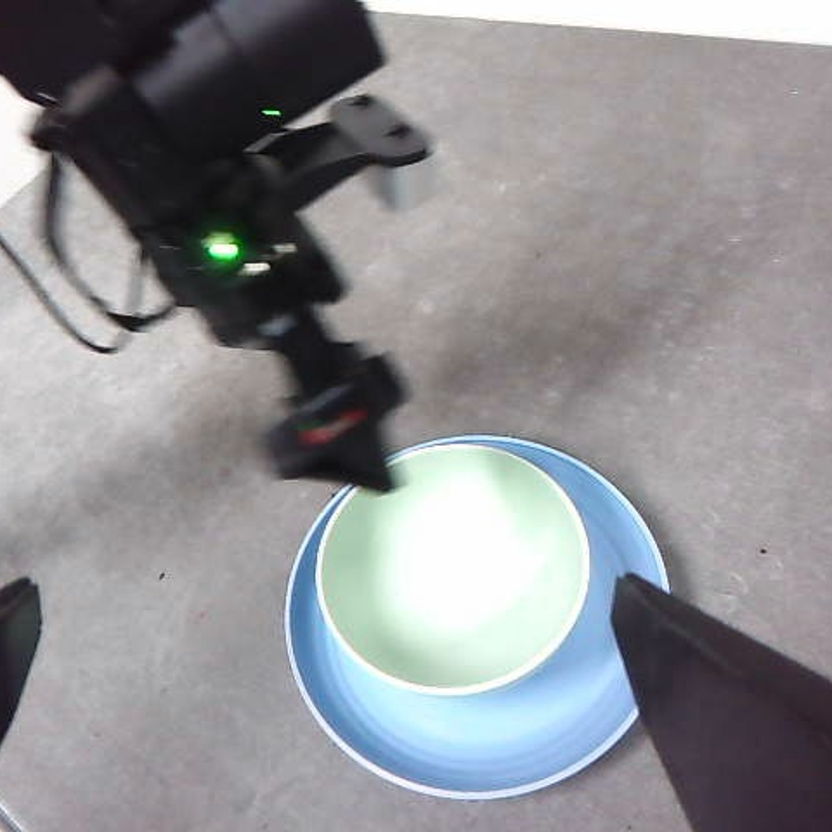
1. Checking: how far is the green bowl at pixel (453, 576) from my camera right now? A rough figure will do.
18 inches
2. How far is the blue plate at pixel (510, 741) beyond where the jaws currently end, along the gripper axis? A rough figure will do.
8 inches
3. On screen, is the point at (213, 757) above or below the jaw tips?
below
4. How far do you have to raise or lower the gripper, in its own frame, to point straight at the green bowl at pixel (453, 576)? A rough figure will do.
down by 7 inches
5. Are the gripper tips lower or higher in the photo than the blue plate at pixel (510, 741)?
higher
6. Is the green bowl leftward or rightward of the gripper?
right
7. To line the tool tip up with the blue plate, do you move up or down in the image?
down
